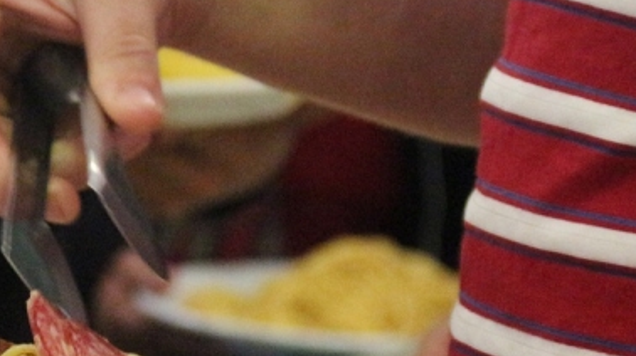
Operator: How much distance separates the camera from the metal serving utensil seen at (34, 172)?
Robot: The camera is 1.104 m from the metal serving utensil seen at (34, 172).
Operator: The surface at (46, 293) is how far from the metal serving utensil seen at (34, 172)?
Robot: They're about 0.076 m apart.
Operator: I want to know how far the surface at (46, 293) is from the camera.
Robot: I'd estimate 1.051 m.
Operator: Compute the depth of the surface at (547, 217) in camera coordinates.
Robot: The surface at (547, 217) sits about 1.064 m away.
